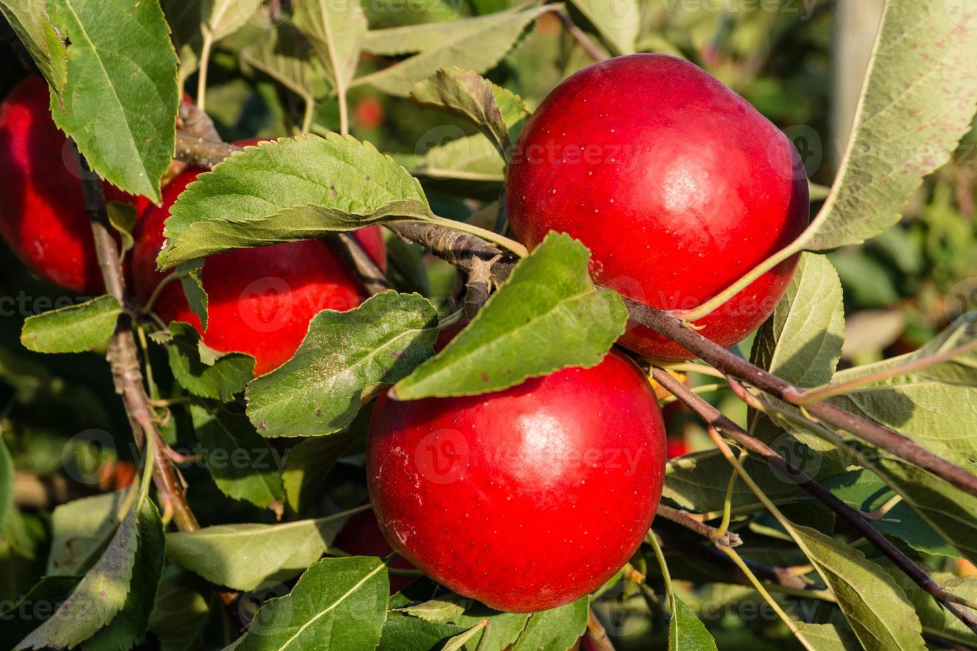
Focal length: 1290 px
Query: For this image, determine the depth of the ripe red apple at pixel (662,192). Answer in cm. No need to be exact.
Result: roughly 31 cm
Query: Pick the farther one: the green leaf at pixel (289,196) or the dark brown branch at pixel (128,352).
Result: the dark brown branch
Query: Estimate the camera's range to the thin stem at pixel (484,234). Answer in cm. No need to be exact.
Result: roughly 33 cm
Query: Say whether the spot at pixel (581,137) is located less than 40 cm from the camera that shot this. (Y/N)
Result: Y
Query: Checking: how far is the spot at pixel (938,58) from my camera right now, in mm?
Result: roughly 296 mm
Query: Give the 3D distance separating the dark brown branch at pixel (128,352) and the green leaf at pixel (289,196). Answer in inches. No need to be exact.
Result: roughly 5 in
